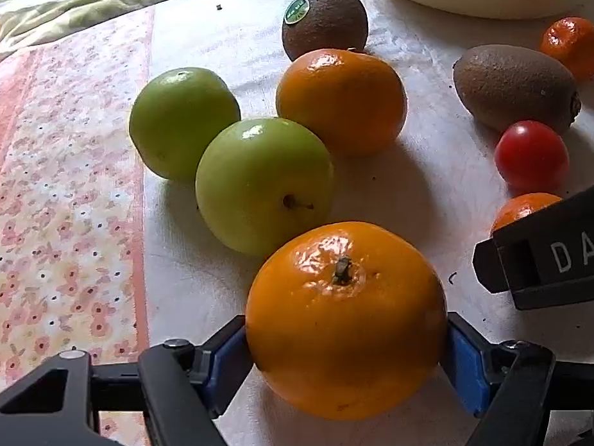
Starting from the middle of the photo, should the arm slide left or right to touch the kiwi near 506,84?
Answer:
right
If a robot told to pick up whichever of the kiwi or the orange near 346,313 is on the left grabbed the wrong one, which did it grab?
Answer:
the kiwi
